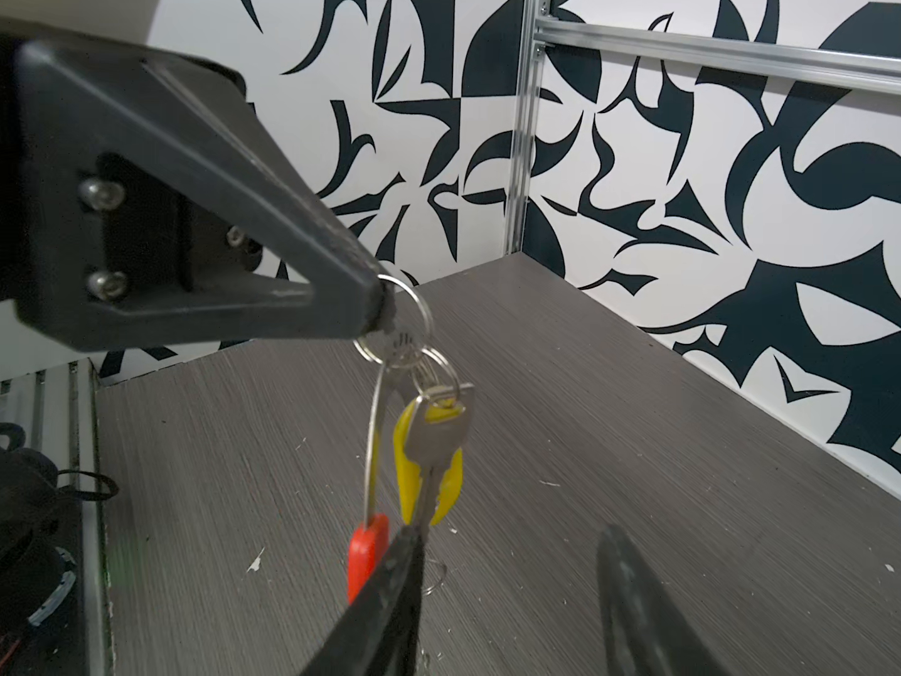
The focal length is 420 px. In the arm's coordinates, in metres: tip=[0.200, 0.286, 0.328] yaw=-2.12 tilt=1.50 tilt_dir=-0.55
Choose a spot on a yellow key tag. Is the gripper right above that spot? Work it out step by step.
Yellow key tag: at (438, 413)
Where the gripper would land: below the image
Error right in the image ≈ -0.019 m
Error up in the image ≈ 0.028 m
Image right, in the arm's axes = (cos(yaw), sin(yaw)) = (cos(-2.12), sin(-2.12)) = (-0.522, -0.853)
Image up, in the arm's axes = (-sin(yaw), cos(yaw)) = (0.853, -0.522)
Move = error right × image right + error up × image up = -0.019 × (-0.522, -0.853) + 0.028 × (0.853, -0.522) = (0.034, 0.002) m
New position = tip + move = (0.200, 0.286) + (0.034, 0.002) = (0.234, 0.288) m
Distance to move = √(0.034² + 0.002²) = 0.034 m
Lined up (within 0.02 m)? 0.034 ≥ 0.02, so no
